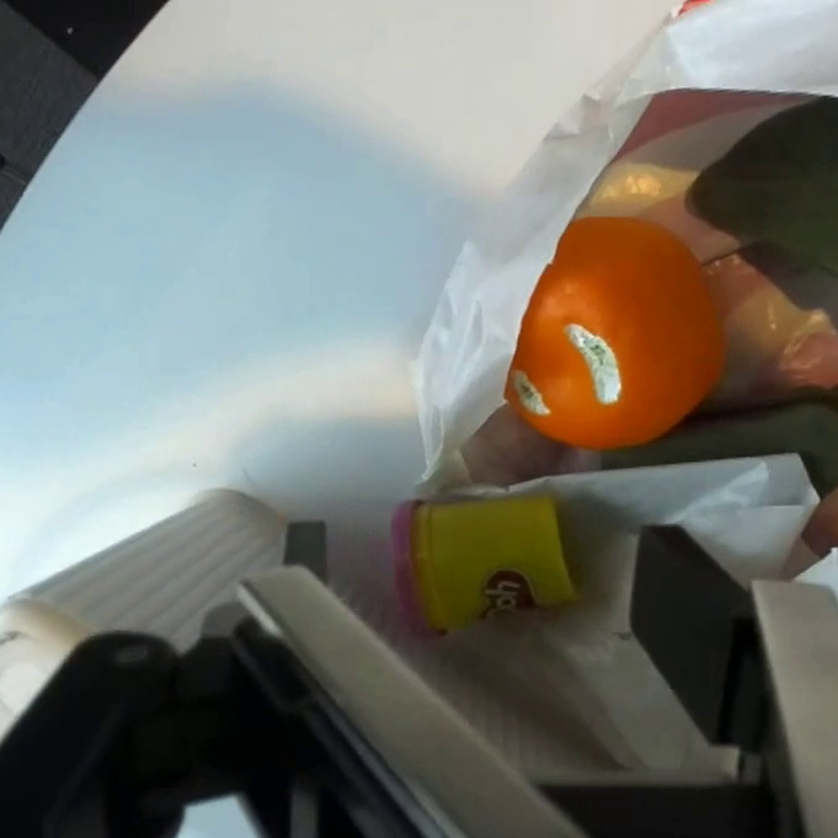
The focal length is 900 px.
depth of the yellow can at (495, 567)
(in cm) The depth is 29.6 cm.
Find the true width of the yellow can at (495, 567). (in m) Close to 0.055 m.
